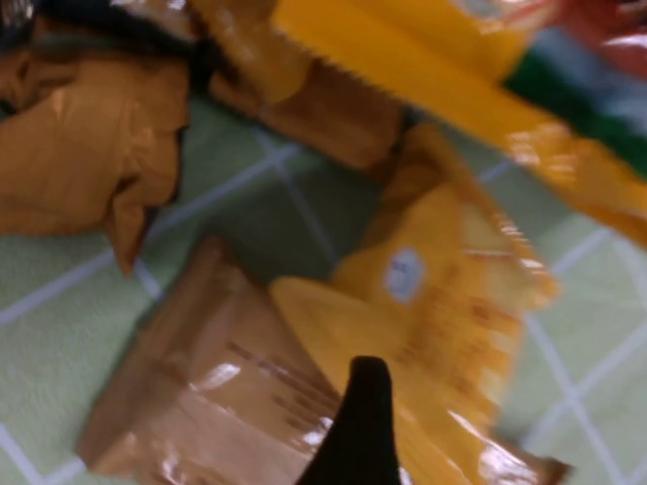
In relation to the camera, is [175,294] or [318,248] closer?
[175,294]

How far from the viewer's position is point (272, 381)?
160 millimetres

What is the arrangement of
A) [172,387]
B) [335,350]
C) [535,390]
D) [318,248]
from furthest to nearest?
[535,390], [318,248], [172,387], [335,350]

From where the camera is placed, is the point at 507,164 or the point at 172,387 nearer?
the point at 172,387

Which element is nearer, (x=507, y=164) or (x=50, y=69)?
(x=50, y=69)

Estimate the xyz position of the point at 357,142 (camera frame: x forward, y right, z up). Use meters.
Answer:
(0.173, 0.010, 0.031)

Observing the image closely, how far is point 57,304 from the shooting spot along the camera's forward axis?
0.157 metres

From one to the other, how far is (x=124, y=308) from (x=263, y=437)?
0.163 feet

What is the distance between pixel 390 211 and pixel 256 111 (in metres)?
0.046

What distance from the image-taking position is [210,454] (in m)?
0.155

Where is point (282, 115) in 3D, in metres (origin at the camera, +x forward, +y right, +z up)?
(0.167, -0.010, 0.037)

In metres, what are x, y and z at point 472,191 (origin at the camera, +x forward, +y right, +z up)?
(0.167, 0.042, 0.016)

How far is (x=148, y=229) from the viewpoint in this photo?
159 mm

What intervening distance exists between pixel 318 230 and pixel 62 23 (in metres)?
0.086

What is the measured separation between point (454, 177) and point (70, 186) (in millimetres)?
98

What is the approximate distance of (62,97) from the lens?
13.1 centimetres

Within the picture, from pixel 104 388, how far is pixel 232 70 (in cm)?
9.1

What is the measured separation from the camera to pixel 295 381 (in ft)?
0.530

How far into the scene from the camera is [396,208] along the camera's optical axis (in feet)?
0.530

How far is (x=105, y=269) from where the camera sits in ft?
0.530

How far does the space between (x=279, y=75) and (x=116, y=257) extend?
6.2 centimetres

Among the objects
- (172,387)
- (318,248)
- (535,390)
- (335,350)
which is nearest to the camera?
(335,350)

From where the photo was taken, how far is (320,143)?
172 mm
